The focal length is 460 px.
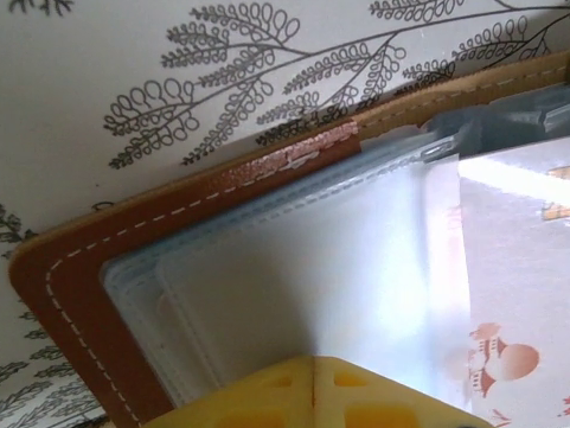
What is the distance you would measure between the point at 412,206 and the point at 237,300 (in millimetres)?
36

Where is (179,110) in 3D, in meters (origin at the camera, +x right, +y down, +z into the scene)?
(-0.015, -0.015, 0.068)

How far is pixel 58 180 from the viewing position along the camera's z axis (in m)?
0.066

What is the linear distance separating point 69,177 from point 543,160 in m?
0.077

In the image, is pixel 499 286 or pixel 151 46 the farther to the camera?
pixel 499 286

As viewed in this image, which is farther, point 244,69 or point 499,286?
point 499,286

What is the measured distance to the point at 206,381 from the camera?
87 mm

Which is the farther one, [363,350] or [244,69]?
[363,350]

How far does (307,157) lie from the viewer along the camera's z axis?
3.02 inches

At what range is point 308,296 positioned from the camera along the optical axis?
86mm

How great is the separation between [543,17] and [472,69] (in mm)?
18

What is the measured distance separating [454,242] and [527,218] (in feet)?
0.047

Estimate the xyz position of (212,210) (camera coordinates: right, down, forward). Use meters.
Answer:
(-0.012, -0.001, 0.075)

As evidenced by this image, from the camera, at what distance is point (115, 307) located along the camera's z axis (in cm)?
7.4

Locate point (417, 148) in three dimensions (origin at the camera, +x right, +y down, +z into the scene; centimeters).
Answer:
(2.3, -1.1, 7.9)

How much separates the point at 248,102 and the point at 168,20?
1.6cm

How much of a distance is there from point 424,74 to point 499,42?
18 mm

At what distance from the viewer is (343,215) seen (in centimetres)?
8.0

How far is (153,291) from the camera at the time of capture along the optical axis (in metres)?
0.075

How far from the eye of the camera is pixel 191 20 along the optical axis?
2.47 inches

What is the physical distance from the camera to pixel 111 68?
62 millimetres
